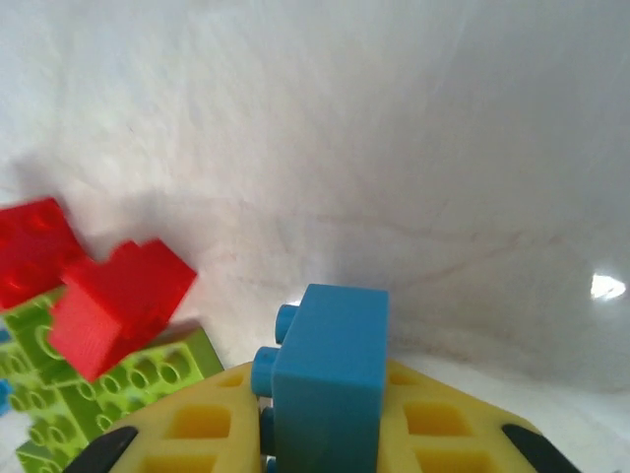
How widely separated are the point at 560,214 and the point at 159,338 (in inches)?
5.04

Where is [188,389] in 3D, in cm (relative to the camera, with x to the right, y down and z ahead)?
(-2.4, 3.0, 7.6)

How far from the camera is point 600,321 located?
0.08 m

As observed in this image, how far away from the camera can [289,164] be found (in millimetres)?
101

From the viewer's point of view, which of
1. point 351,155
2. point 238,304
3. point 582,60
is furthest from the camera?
point 238,304

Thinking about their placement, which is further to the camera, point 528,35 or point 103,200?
point 103,200

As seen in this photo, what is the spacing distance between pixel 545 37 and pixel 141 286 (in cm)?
11.2

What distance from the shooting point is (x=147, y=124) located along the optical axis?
11.4 cm

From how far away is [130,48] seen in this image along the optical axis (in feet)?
0.35

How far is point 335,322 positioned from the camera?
77 mm

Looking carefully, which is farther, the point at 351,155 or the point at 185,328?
the point at 185,328

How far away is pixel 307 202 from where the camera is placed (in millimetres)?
102

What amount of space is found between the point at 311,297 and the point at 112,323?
54 mm

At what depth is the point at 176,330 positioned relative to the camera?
13.7 cm

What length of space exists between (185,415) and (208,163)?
6.8 centimetres

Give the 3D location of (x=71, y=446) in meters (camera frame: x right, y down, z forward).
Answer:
(-0.097, 0.085, 0.155)

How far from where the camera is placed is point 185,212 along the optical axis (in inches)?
4.67

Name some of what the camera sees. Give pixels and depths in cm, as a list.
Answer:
- small light blue brick (330,379): 6.4 cm
